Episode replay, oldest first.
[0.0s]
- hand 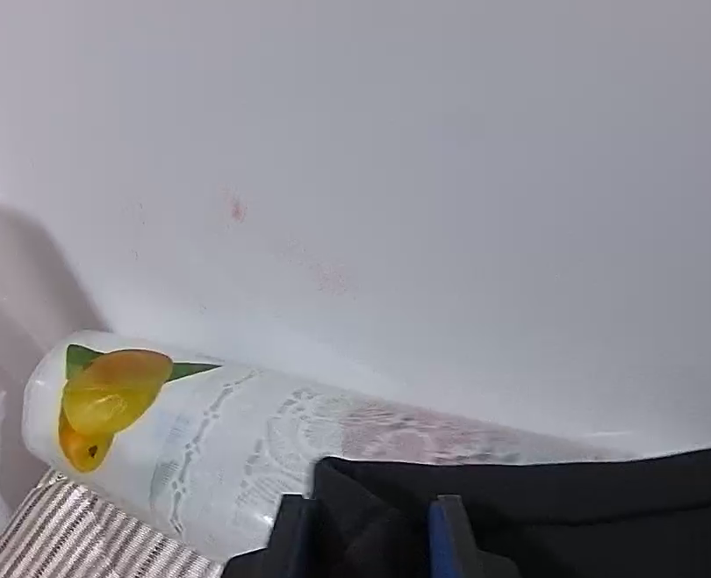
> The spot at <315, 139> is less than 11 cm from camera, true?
No
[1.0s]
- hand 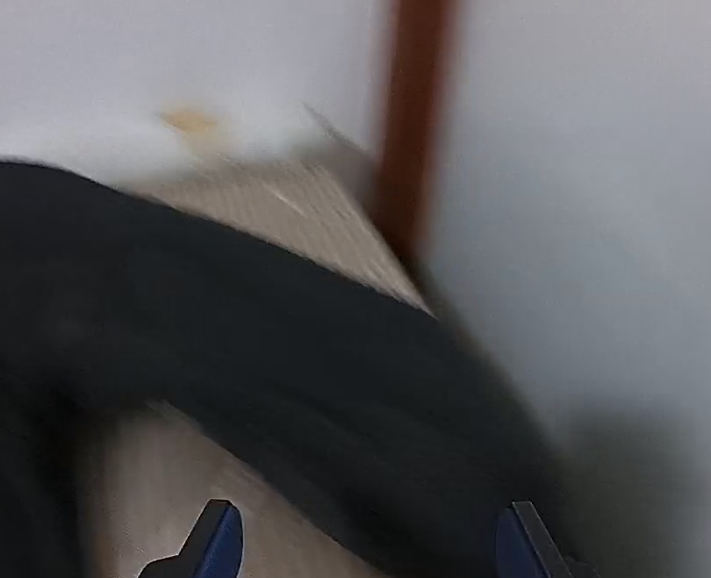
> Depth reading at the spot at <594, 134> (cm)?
34.8
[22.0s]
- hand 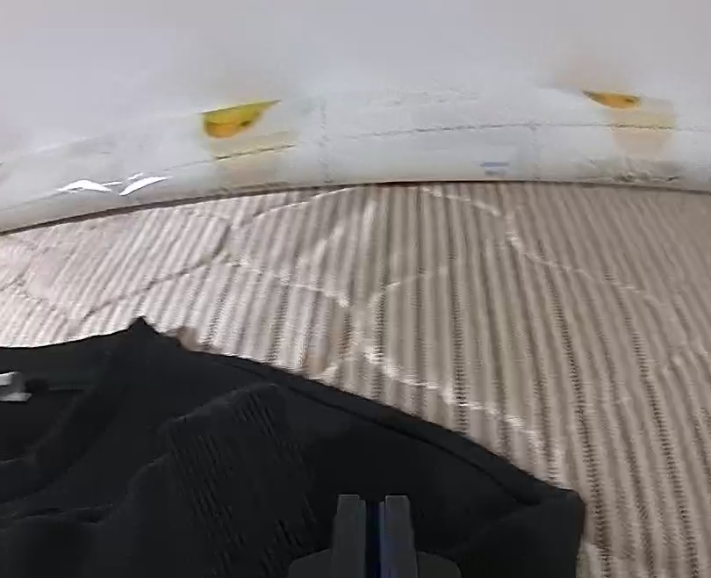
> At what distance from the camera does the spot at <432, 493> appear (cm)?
16.5
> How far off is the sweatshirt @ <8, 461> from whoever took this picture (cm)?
18.6
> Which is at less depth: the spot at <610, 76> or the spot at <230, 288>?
spot at <230, 288>
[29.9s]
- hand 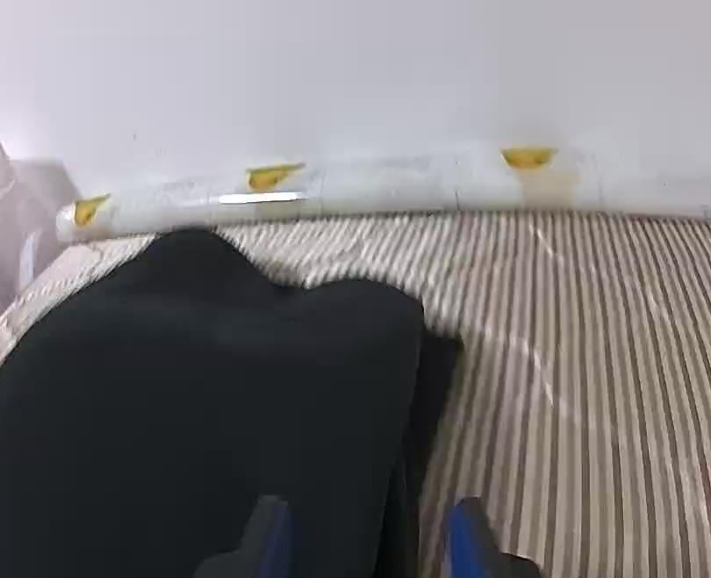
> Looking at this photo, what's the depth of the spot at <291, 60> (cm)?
51.4
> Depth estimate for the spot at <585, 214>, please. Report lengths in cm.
44.7
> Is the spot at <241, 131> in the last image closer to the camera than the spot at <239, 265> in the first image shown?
No
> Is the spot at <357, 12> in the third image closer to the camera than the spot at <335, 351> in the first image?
No
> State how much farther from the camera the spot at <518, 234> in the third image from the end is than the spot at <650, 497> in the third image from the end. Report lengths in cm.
11.6
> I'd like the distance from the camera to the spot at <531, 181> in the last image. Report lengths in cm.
45.5
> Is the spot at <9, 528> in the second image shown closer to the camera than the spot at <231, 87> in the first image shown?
No
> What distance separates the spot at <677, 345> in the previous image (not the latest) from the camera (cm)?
21.8
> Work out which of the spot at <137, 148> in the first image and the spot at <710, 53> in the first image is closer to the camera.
spot at <710, 53> in the first image
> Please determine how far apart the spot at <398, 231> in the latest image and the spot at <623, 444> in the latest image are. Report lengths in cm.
27.9
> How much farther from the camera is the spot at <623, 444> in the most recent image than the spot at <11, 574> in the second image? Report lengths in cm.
8.4
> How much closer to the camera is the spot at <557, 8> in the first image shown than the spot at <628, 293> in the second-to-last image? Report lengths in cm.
14.8
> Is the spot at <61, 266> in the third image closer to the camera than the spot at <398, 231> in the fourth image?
Yes
